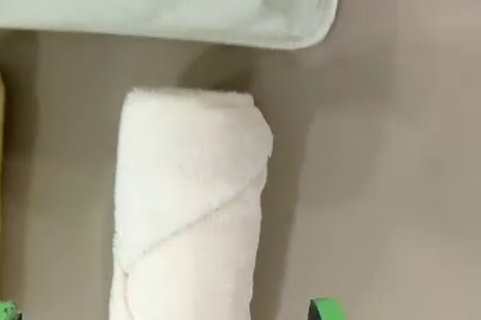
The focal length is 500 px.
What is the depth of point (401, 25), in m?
0.237
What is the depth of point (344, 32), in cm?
24.9
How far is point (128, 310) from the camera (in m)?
0.249
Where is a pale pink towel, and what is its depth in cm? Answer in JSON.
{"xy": [193, 148], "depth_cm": 21.9}
